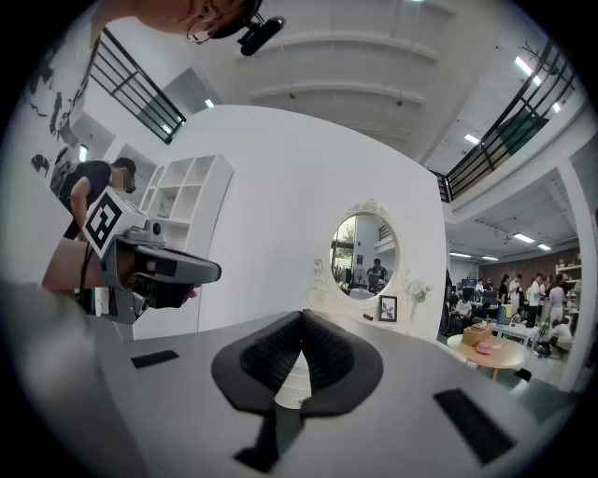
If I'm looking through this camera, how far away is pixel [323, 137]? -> Pixel [323, 137] sits about 117.0 cm away.
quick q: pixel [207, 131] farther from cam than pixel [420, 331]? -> Yes
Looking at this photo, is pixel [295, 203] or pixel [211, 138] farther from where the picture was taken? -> That's pixel [211, 138].
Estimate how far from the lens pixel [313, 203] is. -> 104.4 cm, roughly.
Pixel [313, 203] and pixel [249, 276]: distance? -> About 73.6 cm apart.
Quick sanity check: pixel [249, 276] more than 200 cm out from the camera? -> No
